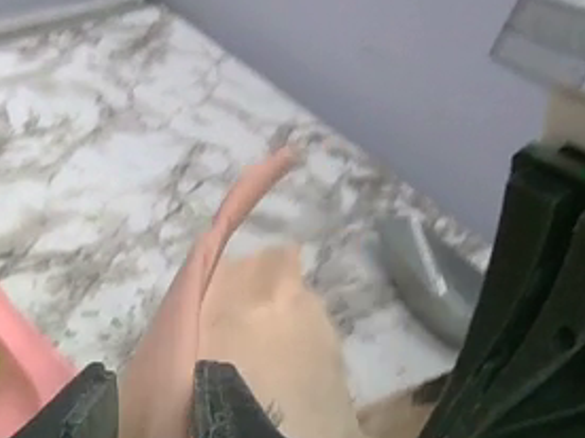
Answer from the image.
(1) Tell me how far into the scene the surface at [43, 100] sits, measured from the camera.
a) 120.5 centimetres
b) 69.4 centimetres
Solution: b)
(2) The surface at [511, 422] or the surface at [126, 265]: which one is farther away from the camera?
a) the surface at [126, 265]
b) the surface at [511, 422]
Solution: a)
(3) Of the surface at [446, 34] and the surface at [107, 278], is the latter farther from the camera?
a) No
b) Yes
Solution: a)
